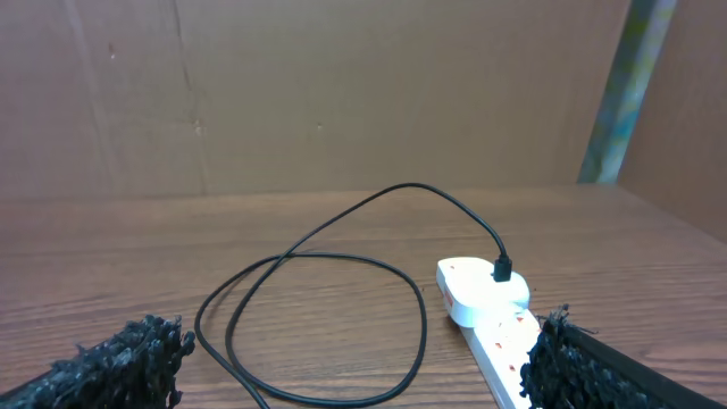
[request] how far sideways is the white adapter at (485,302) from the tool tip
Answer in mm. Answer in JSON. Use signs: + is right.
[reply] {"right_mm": 103}
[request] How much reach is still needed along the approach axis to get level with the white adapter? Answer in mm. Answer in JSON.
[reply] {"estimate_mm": 173}
